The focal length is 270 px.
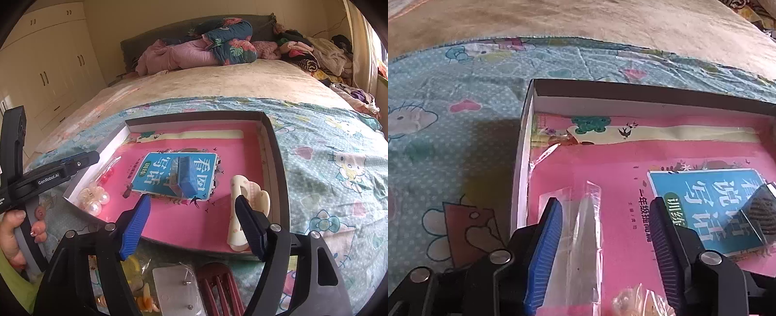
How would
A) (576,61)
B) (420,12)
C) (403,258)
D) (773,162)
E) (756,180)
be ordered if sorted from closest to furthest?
1. (403,258)
2. (756,180)
3. (773,162)
4. (576,61)
5. (420,12)

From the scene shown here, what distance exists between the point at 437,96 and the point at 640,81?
0.789ft

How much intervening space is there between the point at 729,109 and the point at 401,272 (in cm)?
33.6

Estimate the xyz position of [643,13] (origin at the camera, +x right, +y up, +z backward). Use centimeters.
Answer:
(13.5, 32.4, -54.9)

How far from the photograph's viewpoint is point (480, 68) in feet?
0.981

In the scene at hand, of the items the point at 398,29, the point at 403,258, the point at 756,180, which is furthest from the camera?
the point at 398,29

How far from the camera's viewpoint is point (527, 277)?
0.073 metres

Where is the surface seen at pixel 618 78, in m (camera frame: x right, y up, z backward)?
(0.045, 0.098, -0.328)

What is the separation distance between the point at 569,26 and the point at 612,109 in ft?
0.809

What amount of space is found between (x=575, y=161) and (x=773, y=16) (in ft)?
5.788

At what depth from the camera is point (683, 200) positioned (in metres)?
0.201

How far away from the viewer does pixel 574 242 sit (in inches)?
5.99

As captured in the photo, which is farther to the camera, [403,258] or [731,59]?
[731,59]

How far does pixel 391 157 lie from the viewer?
7.34 inches

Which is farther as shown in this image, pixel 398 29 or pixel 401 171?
pixel 398 29

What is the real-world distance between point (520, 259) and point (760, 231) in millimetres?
192

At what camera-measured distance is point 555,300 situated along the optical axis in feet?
0.435

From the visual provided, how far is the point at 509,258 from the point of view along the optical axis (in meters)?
0.078

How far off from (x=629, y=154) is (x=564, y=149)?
0.055 metres

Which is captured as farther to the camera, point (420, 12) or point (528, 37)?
point (420, 12)

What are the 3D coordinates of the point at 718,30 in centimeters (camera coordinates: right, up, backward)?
(36.4, 34.1, -61.5)

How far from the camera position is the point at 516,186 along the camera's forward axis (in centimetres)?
15.9

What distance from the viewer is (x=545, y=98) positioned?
9.71 inches
